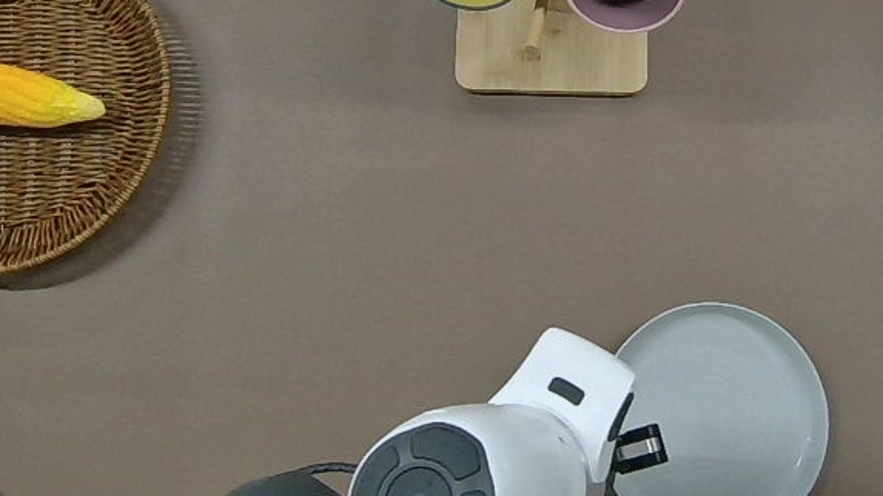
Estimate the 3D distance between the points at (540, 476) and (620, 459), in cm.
19.0
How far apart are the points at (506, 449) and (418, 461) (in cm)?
4.2
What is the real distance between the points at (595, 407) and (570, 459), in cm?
4.2
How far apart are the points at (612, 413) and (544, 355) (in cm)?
5.4
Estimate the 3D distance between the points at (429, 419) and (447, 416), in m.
0.009
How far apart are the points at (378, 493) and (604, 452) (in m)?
0.17
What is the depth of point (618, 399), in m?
0.62
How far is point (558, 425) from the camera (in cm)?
59.5
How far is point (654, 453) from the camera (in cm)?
72.0
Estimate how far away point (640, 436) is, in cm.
73.3
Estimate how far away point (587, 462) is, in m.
0.60
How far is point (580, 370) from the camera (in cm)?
62.4
